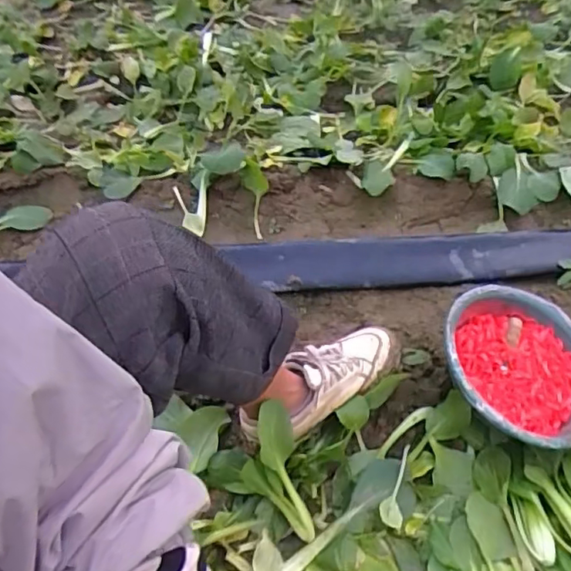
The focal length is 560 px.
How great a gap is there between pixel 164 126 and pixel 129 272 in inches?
36.41

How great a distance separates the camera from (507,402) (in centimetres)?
72.2

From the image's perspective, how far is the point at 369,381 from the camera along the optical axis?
0.749m

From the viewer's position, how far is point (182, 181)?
41.66 inches

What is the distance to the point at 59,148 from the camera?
3.842 ft

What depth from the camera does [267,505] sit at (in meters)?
0.701

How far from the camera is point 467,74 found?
124.8cm

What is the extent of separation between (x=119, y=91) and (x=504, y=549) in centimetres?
119.8

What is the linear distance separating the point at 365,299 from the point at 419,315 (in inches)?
3.61

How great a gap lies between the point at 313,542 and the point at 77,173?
830 mm

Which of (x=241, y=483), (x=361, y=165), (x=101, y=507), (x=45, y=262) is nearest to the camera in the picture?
(x=101, y=507)

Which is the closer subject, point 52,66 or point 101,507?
point 101,507

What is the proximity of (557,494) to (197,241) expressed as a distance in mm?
547

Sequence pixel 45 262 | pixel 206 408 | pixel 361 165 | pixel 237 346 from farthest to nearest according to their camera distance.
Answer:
pixel 361 165
pixel 206 408
pixel 237 346
pixel 45 262

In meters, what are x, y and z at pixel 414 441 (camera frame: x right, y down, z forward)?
(0.174, 0.211, 0.738)

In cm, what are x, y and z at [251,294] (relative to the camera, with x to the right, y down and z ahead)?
(-3.3, 0.9, 55.7)

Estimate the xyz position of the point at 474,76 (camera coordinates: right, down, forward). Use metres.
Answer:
(0.420, -0.460, 1.261)

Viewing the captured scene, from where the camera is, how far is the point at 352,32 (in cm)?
142.6

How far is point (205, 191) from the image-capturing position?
1.031 metres

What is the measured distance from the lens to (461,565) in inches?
25.06

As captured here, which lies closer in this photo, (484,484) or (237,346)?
(237,346)

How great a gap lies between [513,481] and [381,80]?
94.1cm

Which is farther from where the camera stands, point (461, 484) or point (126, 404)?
point (461, 484)
